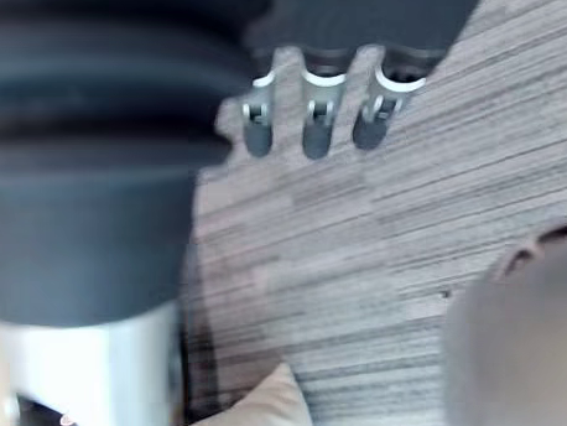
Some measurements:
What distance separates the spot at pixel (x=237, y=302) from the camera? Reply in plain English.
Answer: In camera coordinates, the spot at pixel (x=237, y=302) has a depth of 63.3cm.
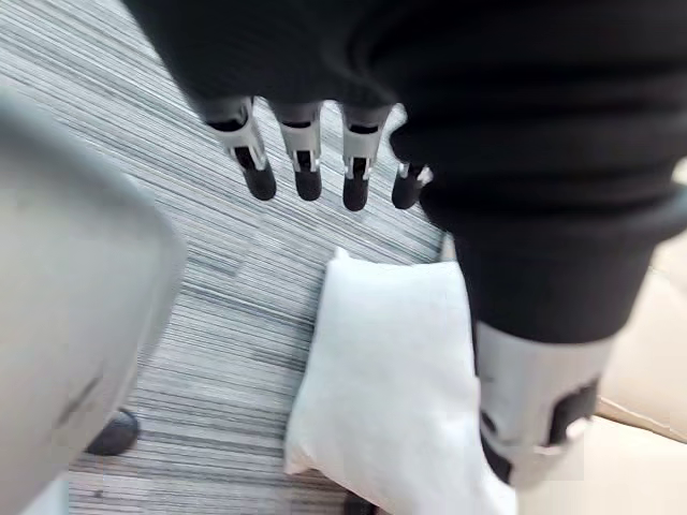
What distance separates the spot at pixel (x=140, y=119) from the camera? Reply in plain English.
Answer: In camera coordinates, the spot at pixel (x=140, y=119) has a depth of 49.6cm.
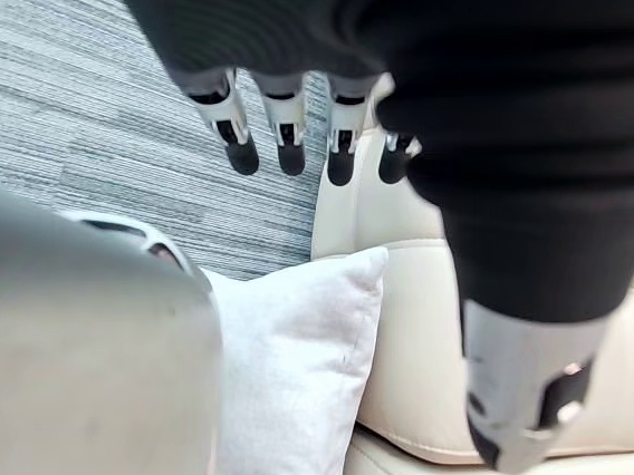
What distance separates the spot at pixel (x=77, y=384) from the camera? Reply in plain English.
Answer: In camera coordinates, the spot at pixel (x=77, y=384) has a depth of 13.2cm.
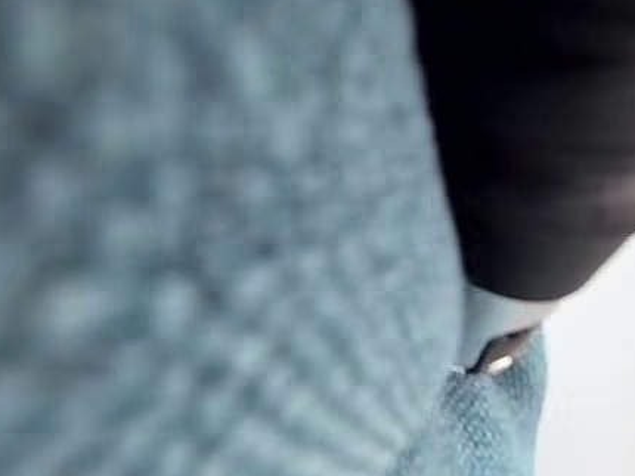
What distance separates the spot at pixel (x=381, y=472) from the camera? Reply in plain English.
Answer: In camera coordinates, the spot at pixel (x=381, y=472) has a depth of 6.2cm.
